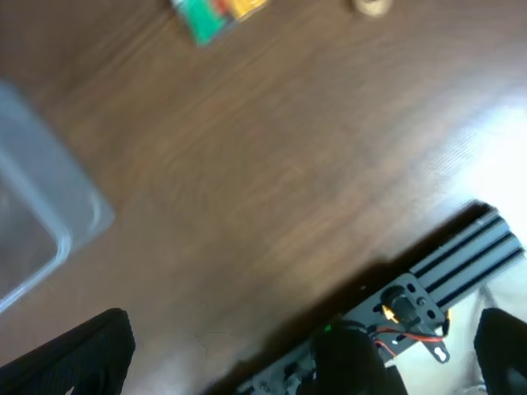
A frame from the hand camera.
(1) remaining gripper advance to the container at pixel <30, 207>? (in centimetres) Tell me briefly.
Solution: Looks like 24.9 cm.
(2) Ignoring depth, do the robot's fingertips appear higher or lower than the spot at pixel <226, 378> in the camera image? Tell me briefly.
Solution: The robot's fingertips are higher in the camera image.
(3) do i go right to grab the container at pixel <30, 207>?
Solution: No.
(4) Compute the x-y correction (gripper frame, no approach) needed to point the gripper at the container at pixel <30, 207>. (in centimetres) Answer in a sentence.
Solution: The gripper should go 27.6 cm to the left and 8.9 cm down.
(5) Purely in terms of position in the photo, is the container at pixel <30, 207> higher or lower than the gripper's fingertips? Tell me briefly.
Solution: In the photo, the container at pixel <30, 207> appears higher than the gripper's fingertips.
